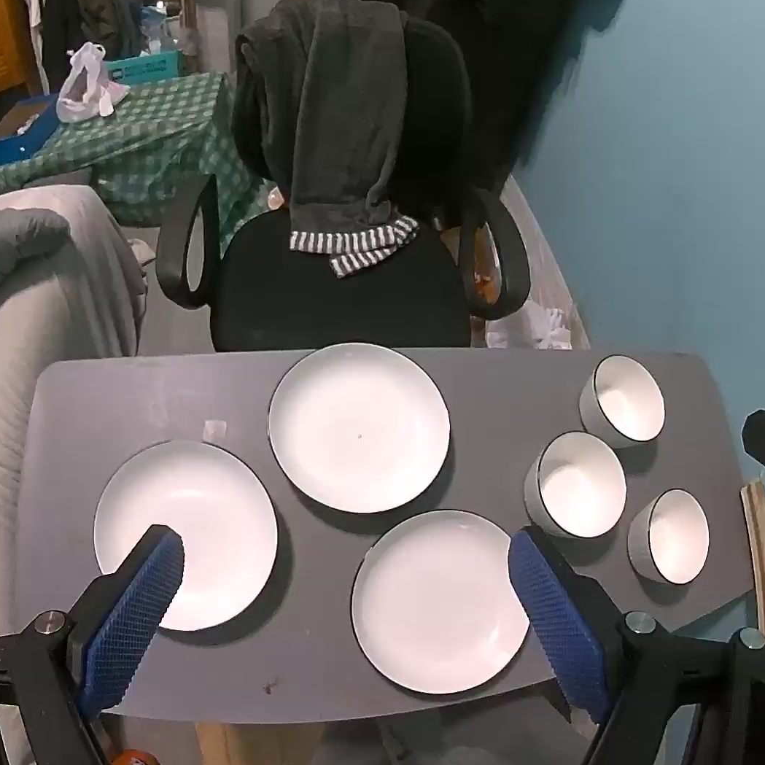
[request] Of two statements, 'the tied white bag located at 89,93 is left of the centre' and 'the tied white bag located at 89,93 is right of the centre', which is false, the second or the first?
[reply] The second
[request] Would turning the camera right reduce the error in centring the tied white bag located at 89,93?
[reply] No
